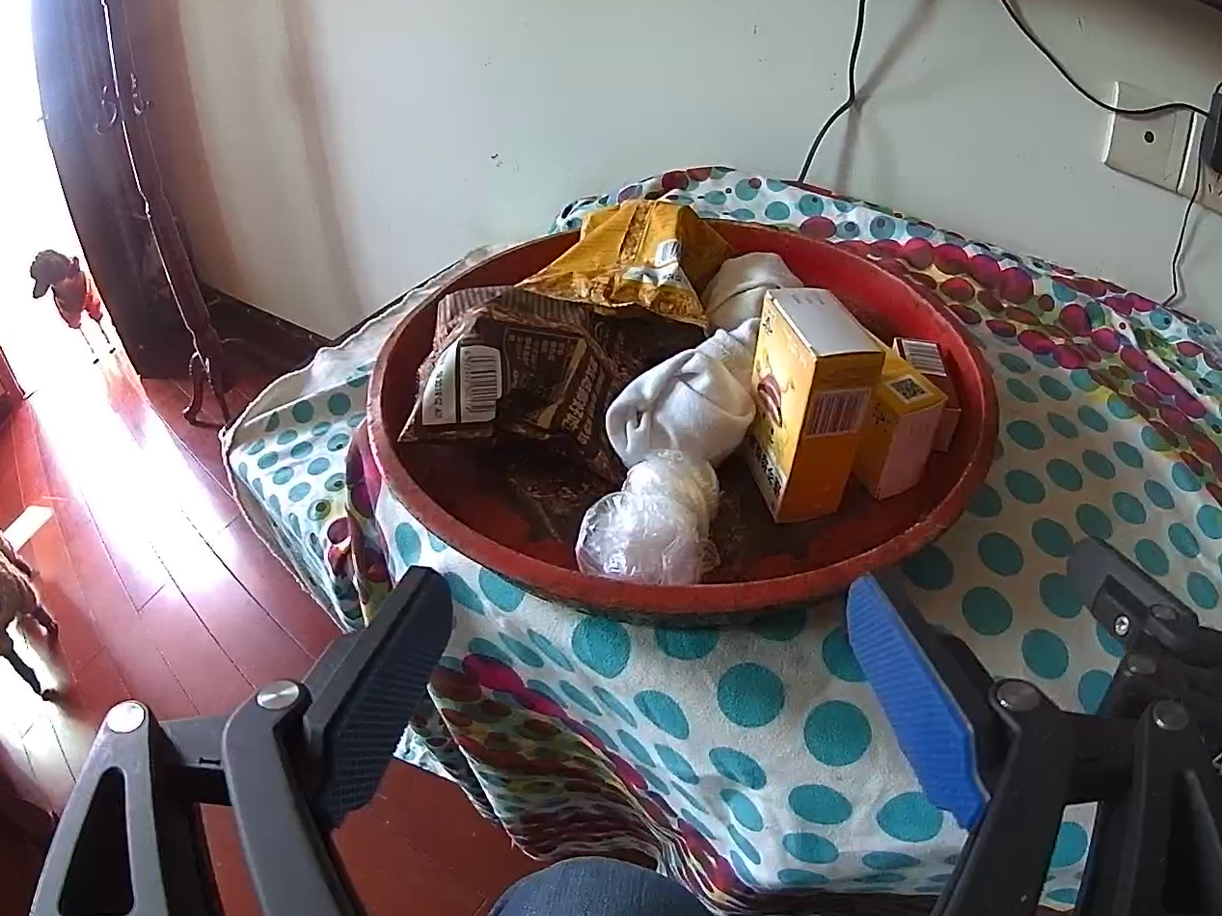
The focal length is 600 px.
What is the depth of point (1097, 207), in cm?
42.5
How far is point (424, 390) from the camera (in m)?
0.253
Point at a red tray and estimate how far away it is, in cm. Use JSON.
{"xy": [928, 518], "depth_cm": 20.1}
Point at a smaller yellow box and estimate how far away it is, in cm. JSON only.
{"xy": [900, 417], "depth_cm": 23.0}
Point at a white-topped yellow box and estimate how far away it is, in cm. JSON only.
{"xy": [813, 408], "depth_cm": 20.9}
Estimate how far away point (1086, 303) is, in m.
0.383
